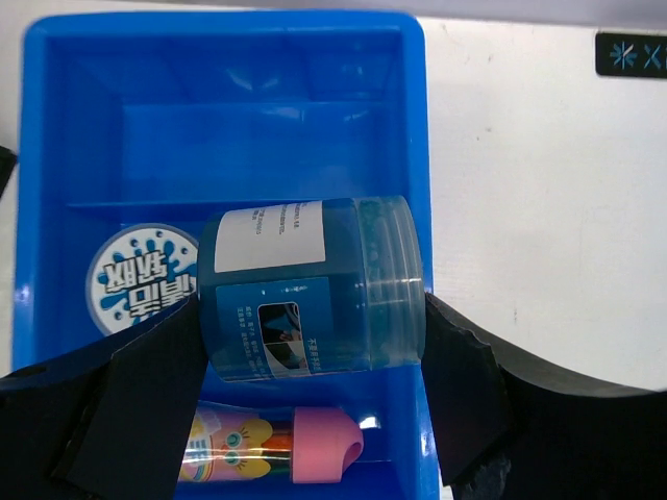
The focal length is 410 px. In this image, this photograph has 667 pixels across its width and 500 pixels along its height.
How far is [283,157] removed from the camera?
0.277m

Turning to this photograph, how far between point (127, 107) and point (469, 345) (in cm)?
27.6

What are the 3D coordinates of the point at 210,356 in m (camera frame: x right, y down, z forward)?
(-0.039, 0.032, 0.129)

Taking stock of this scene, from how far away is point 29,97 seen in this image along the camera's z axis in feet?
0.649

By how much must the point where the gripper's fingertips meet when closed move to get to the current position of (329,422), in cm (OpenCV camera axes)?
(0.4, 7.8, 8.2)

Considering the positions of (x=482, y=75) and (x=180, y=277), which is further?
(x=482, y=75)

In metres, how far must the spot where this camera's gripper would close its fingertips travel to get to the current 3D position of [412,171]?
0.089

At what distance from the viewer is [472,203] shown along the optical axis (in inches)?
11.18

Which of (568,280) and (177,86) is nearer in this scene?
(177,86)

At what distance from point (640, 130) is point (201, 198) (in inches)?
12.38

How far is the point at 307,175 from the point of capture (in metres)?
0.278

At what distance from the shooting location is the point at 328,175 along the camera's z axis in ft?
0.911

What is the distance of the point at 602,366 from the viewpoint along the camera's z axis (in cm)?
27.8

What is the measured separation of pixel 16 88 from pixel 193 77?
0.475ft

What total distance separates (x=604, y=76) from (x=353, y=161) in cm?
19.5

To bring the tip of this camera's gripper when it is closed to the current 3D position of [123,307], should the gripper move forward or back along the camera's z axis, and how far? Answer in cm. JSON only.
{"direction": "forward", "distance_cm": 4.8}

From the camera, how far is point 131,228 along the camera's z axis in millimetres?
200

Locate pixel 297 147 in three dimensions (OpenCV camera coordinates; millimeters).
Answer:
(-25, -74, 278)

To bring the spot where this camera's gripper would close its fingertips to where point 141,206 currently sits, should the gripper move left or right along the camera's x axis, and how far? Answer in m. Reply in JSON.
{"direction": "left", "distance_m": 0.097}

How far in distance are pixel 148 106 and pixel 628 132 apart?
0.337m

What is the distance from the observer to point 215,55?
0.725ft

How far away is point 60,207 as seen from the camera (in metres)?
0.209

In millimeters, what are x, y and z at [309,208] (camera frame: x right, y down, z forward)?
(-8, -16, 137)

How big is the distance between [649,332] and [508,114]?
0.182 m

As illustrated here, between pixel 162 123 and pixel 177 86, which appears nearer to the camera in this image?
pixel 177 86

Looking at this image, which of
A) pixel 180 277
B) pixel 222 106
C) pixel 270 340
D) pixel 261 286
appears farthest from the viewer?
pixel 222 106

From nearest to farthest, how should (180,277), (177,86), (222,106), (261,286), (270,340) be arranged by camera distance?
1. (270,340)
2. (261,286)
3. (180,277)
4. (177,86)
5. (222,106)
